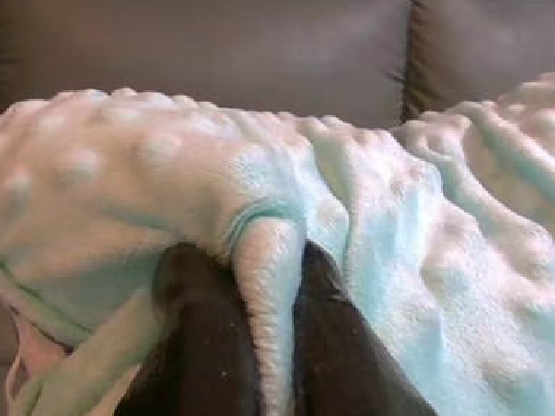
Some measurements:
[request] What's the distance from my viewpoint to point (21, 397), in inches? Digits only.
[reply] 4.8
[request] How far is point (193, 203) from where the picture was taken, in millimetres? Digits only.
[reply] 99
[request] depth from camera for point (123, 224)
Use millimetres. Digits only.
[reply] 112
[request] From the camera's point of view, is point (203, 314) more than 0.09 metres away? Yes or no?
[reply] No.
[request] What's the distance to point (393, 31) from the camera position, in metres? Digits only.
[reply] 0.878
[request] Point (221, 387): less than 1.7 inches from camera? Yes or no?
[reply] No.
